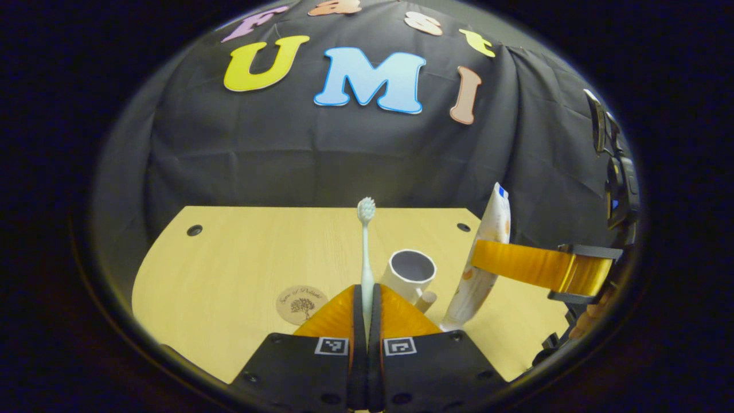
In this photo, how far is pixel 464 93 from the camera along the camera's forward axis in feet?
1.932

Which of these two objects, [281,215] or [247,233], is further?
[281,215]

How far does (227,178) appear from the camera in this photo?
2.015ft

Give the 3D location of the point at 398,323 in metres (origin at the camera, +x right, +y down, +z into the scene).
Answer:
(0.018, 0.072, 0.086)

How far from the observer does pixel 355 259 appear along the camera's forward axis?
43.4 centimetres

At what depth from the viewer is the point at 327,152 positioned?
673 mm

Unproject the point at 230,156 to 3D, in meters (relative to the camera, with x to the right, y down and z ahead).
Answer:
(-0.574, -0.263, 0.578)

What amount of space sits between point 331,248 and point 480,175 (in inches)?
30.65

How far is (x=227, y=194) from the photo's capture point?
0.644 metres

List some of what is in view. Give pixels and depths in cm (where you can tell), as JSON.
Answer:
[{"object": "bench", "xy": [229, 258], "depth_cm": 34.9}, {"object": "cup", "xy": [409, 274], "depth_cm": 31.7}, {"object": "toothbrush", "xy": [366, 241]}]

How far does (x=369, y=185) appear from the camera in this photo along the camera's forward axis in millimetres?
775

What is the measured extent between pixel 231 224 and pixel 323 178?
408mm

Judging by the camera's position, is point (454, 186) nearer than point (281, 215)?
No

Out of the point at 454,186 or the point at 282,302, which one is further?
the point at 454,186

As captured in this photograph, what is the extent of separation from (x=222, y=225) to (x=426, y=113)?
0.923 meters

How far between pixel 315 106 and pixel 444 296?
0.812 metres

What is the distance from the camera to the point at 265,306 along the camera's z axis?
0.873 ft

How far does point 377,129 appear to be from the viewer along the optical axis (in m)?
0.665
